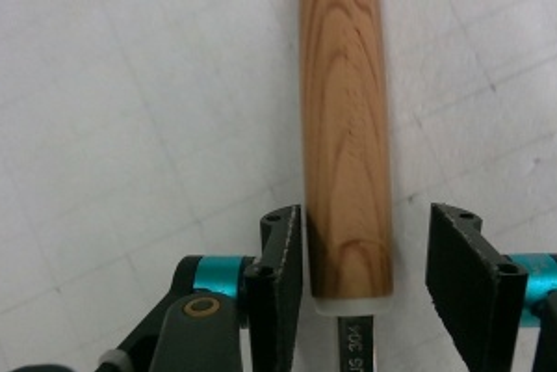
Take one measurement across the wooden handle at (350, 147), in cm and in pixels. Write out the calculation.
True span ≈ 2.2 cm
Endpoints: (305, 150), (387, 146)
Span in the image = √((387 − 305)² + (150 − 146)²) = 82 px
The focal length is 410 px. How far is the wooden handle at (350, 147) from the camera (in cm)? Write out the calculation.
Distance = focal length × true span / span in the image = 410 × 2.2 / 82 = 11.0 cm
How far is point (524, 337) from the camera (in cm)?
9.5
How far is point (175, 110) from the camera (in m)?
0.12
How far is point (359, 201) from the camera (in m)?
0.09
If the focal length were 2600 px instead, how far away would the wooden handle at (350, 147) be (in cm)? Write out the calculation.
Distance = focal length × true span / span in the image = 2600 × 2.2 / 82 = 69.8 cm
